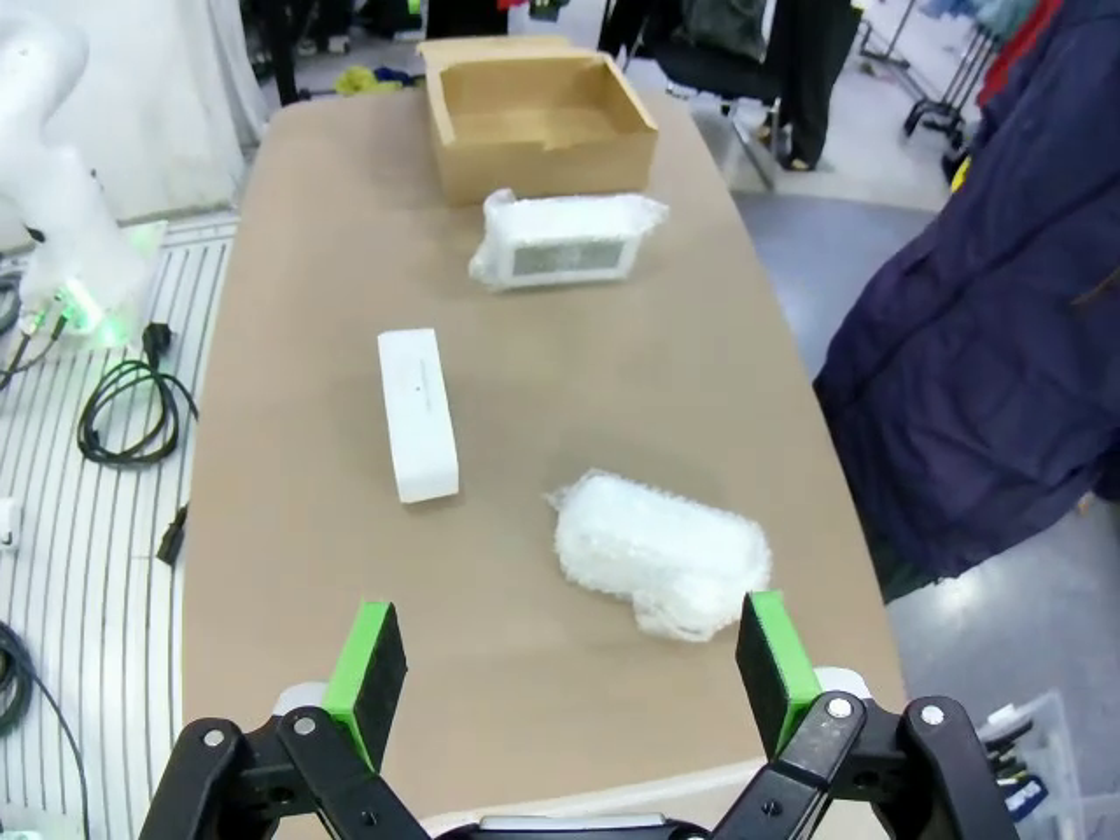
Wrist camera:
* **the white block seen at x=422, y=436 width, estimated:** 2 inches
* **the white block seen at x=422, y=436 max extent:** 5 inches
